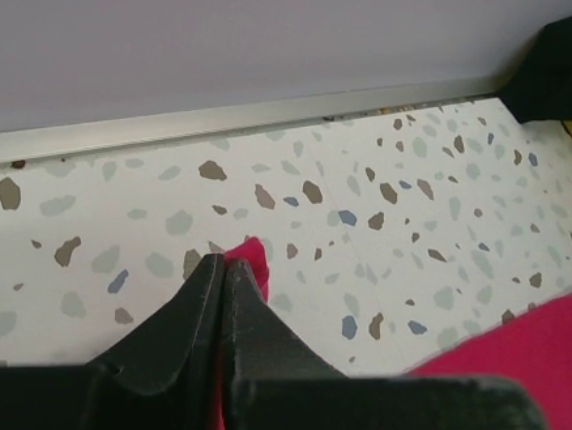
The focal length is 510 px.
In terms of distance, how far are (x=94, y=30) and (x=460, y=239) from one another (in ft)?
1.045

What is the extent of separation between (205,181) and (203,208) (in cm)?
2.1

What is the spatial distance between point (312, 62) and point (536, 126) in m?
0.285

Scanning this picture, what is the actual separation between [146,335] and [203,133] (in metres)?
0.288

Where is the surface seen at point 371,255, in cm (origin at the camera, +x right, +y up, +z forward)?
(6.2, -2.9, 38.0)

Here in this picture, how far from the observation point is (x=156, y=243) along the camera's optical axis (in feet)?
1.014

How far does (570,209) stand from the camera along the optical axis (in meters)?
0.509

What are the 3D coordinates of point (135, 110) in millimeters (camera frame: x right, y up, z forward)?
(-105, 73, 345)

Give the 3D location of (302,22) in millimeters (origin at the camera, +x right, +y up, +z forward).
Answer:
(11, 128, 333)

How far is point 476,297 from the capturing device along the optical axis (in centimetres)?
40.9

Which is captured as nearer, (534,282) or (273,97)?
(273,97)

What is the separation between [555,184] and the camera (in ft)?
1.690

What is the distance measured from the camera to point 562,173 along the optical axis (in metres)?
0.529

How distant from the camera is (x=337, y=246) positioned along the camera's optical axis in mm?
369

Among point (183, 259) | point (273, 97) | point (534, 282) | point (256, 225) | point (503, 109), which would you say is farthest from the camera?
point (503, 109)

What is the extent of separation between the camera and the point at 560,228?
49.1 cm

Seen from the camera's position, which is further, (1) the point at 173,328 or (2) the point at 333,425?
(1) the point at 173,328

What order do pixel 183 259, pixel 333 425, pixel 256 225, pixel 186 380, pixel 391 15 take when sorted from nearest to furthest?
pixel 333 425, pixel 186 380, pixel 183 259, pixel 256 225, pixel 391 15

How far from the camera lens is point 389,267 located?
0.383m

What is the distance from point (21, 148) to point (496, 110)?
443mm

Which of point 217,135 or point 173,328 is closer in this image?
point 173,328

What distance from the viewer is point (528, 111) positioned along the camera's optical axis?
525 millimetres

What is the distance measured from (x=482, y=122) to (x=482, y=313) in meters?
0.198
